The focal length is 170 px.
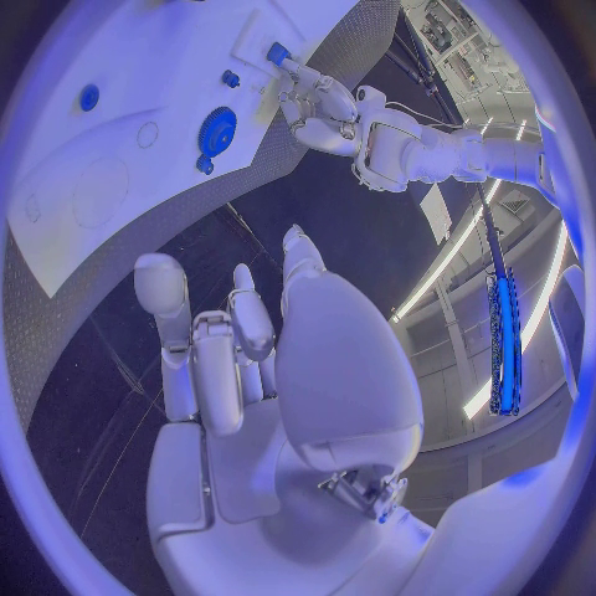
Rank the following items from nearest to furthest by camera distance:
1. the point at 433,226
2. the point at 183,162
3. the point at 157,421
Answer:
the point at 183,162
the point at 157,421
the point at 433,226

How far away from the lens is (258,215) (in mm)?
932

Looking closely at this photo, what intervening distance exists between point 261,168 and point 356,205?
2.222ft

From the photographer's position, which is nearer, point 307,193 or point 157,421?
point 157,421

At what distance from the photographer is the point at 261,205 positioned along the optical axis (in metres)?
0.911

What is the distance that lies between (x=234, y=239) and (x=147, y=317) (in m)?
0.550

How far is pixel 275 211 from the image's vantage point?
92.1 cm

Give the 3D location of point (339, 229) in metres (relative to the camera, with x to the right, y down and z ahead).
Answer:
(0.282, -0.322, 0.929)

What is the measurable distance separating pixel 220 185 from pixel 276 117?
6.28 inches

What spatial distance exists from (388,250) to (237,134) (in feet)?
3.291

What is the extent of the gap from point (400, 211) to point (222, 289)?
1.079 m

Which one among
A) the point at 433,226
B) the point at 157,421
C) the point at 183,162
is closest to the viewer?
the point at 183,162

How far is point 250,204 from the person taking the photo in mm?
909

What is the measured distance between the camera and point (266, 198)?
2.932 feet

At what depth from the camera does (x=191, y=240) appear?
0.705 meters

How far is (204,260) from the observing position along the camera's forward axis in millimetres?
738

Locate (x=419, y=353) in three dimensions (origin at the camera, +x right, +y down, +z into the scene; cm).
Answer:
(209.1, 73.3, 222.6)

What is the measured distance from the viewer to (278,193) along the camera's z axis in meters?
0.881

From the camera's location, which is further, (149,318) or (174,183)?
(149,318)

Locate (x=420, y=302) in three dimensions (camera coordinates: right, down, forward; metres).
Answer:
(2.202, 0.067, 2.371)

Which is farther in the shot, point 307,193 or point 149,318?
point 307,193

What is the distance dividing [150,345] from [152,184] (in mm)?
590

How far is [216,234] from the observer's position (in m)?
0.815
